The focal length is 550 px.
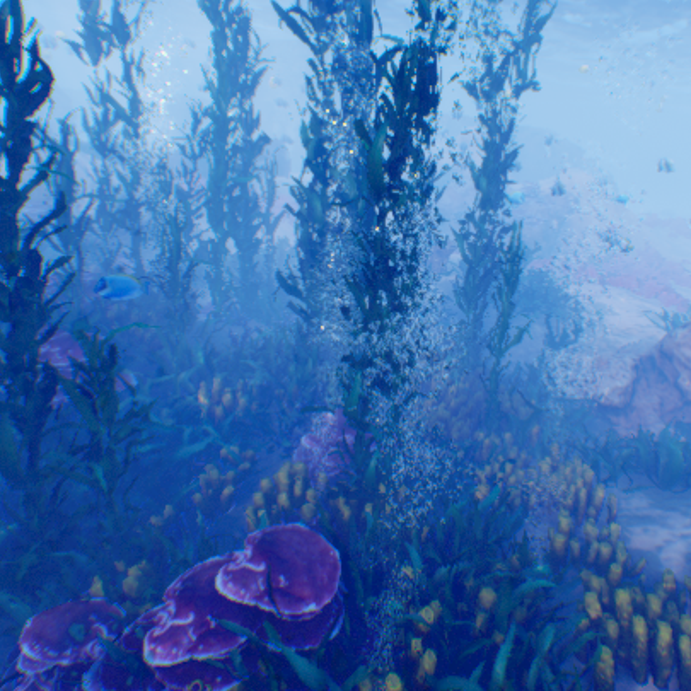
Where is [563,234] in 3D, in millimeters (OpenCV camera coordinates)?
(10863, -5503, 25390)

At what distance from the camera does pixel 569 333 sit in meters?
13.1

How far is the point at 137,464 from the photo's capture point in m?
8.58

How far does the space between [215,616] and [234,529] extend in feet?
9.22

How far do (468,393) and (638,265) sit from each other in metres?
17.6

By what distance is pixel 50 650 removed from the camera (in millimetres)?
5452

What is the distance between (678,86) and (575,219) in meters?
39.1

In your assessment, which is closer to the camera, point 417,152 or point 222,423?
point 417,152

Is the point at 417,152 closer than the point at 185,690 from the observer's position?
No

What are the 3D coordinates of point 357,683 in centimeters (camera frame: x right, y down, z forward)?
(15, 277, 501)

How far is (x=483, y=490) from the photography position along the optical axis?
7758mm

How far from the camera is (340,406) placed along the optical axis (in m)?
9.43

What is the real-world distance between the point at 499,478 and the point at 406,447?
4.65 ft

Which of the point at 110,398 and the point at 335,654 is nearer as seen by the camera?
the point at 335,654

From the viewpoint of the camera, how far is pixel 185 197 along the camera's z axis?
1274 cm

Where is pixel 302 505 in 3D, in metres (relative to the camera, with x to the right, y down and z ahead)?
(-0.47, 1.94, 7.28)

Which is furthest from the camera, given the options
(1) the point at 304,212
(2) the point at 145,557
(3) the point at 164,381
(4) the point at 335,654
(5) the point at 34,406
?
(3) the point at 164,381

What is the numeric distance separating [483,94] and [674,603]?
808cm

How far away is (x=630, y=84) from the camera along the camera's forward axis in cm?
5300

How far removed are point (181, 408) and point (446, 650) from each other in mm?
6023

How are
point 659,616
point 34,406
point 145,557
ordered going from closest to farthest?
point 659,616 < point 34,406 < point 145,557

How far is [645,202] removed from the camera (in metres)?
59.7

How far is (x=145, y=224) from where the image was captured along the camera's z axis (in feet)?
64.7
